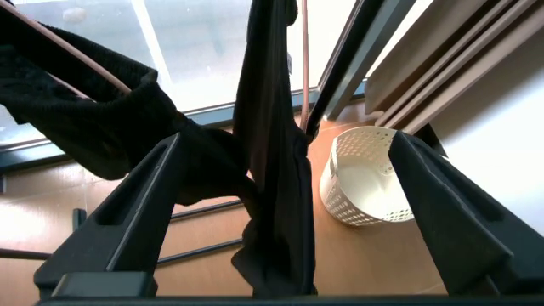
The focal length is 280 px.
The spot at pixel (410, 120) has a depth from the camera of 131 centimetres.
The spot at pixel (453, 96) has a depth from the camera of 106 centimetres.
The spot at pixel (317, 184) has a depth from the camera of 133 centimetres.
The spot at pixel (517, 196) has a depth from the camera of 112 centimetres.
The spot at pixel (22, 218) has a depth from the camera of 115 centimetres.
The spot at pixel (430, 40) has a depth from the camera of 97 centimetres.
